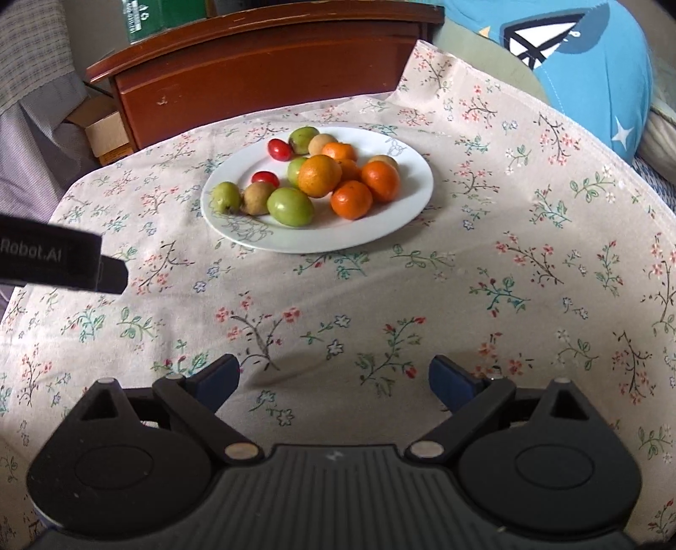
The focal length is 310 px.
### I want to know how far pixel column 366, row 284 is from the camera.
19.9 centimetres

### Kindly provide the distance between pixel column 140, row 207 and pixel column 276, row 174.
15.6 centimetres

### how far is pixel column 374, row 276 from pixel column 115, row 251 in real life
23.7 centimetres

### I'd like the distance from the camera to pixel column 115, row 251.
24.4 centimetres

